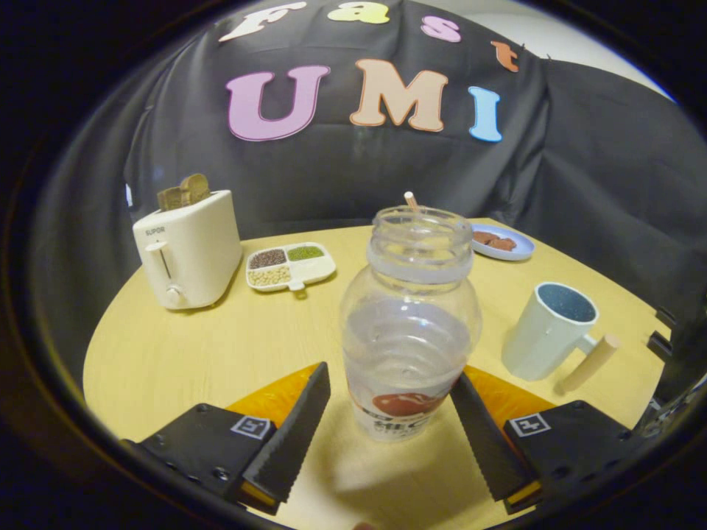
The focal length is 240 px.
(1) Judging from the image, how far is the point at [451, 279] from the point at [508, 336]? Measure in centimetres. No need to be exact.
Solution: 25 cm
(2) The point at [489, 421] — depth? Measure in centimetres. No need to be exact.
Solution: 7 cm
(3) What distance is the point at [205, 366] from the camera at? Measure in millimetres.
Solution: 216 mm
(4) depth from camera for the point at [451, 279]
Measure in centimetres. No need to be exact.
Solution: 8 cm
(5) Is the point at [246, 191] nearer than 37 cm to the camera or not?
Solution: no
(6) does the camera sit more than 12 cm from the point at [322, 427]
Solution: yes
